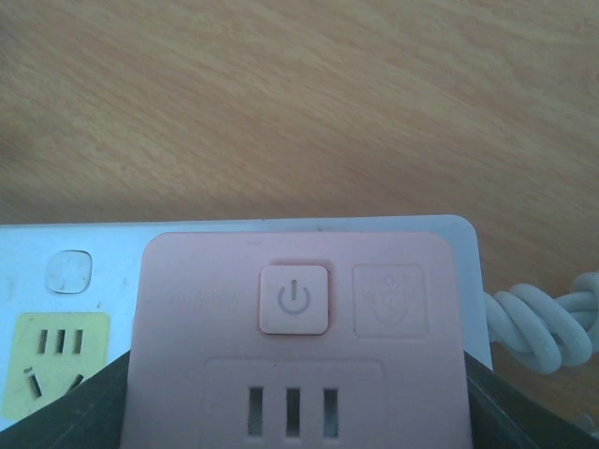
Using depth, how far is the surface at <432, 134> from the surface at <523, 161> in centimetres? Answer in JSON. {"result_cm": 4.1}
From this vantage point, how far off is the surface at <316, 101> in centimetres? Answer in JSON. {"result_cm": 17.3}
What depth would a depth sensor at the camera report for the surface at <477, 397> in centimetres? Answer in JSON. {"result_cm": 6.3}
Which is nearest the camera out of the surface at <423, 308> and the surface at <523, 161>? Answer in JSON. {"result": "surface at <423, 308>"}
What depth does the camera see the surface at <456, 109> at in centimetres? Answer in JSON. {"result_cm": 16.8}
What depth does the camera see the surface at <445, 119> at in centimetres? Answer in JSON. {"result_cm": 16.7}
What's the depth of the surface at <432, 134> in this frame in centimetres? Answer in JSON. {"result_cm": 16.6}
